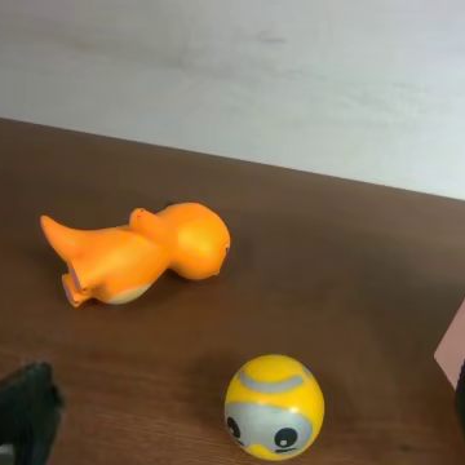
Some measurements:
claw alignment to the yellow ball toy at pixel 274,406 - Right: 0.3 inches; down: 4.3 inches.
the orange toy at pixel 119,257 L/R of the gripper - Left.
forward distance from the fingertips along the gripper's axis to the orange toy at pixel 119,257 - 7.7 inches.
the yellow ball toy at pixel 274,406 depth along approach from the fingertips - 3.6 inches.
